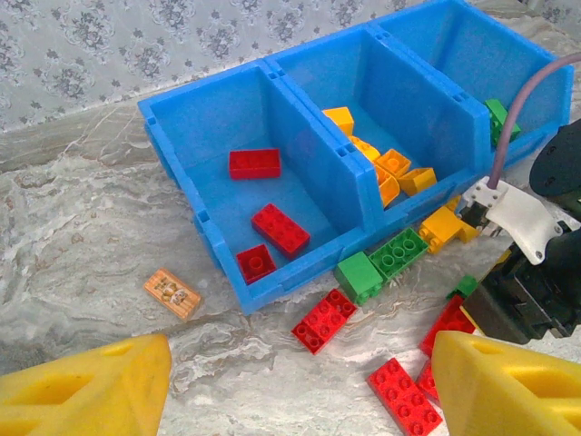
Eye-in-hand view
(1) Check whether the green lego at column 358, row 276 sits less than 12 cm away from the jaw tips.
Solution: no
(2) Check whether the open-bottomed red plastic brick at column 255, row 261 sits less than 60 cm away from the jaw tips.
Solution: yes
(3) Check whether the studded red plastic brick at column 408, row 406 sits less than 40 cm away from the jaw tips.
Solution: yes
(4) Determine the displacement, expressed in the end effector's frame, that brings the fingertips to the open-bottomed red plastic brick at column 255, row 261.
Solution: 4.4 cm left; 12.2 cm down; 23.7 cm forward
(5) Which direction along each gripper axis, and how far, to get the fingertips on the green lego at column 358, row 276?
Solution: 6.0 cm right; 13.7 cm down; 23.2 cm forward
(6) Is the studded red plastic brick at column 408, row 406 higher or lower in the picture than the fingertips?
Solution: lower
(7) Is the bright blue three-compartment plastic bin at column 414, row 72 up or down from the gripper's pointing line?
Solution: up
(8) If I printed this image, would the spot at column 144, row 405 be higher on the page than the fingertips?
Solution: no
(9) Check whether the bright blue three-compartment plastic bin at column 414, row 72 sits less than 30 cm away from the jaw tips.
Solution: no
